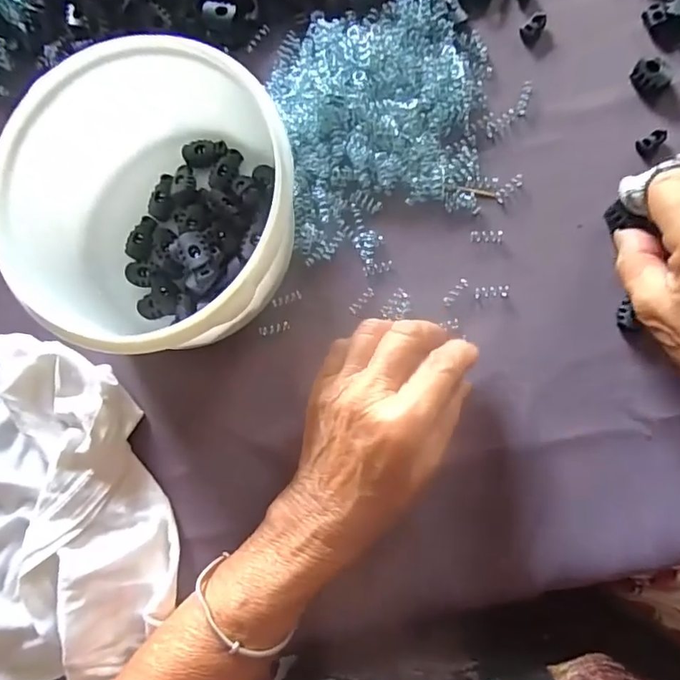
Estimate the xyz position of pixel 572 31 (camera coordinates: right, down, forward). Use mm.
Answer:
(138, -181, 326)

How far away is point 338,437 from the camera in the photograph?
0.807ft

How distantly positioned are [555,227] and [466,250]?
52mm

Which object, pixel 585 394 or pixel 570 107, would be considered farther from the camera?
pixel 570 107

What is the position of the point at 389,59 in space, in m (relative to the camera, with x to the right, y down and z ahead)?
(0.028, -0.165, 0.319)

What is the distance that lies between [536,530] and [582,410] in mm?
73

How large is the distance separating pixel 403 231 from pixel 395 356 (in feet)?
0.33

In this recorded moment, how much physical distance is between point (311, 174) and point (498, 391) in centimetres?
17.4

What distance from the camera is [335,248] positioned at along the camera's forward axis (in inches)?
12.55

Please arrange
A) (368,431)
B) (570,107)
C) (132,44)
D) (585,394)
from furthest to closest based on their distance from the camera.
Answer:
(570,107), (585,394), (132,44), (368,431)

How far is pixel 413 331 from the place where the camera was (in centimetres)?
25.6

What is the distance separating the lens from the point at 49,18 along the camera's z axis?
345 millimetres

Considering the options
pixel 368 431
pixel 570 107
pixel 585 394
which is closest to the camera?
pixel 368 431

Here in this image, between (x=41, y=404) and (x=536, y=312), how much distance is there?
0.979ft

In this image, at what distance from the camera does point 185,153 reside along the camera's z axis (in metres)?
0.33

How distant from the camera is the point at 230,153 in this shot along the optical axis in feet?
1.08

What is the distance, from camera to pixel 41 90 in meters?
0.27

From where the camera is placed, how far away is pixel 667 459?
0.28 m

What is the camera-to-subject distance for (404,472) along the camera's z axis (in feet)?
0.80

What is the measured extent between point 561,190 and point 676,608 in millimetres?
328

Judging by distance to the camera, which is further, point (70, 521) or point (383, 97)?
point (383, 97)

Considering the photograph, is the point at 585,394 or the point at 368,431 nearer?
the point at 368,431

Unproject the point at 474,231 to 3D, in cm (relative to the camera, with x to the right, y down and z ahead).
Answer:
(8.0, -6.3, 31.2)
